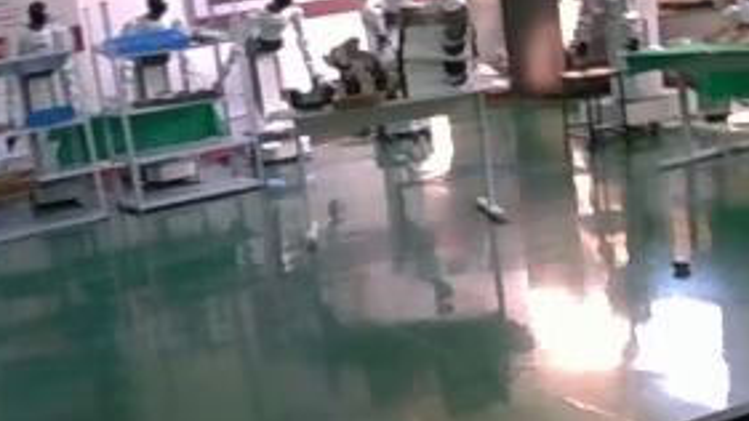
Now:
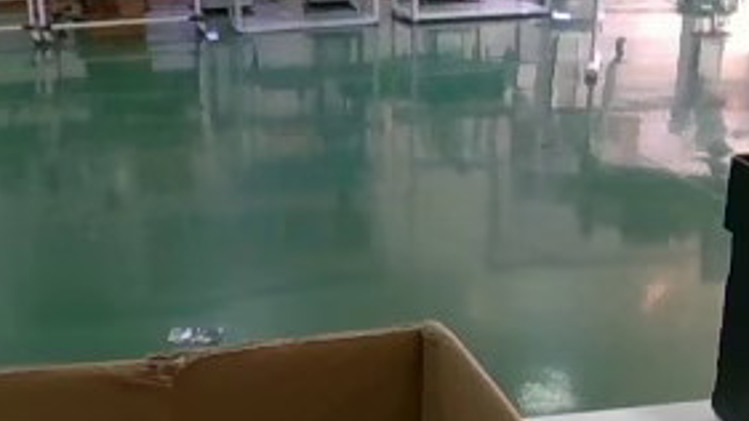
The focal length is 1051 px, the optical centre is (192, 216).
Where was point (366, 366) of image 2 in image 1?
out of view
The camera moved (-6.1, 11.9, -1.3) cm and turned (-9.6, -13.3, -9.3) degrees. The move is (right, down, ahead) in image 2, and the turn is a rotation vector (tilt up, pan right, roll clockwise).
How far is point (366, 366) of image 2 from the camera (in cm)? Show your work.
Match in image 1: out of view, so can't triangulate
Estimated depth ≈ 41.9 cm
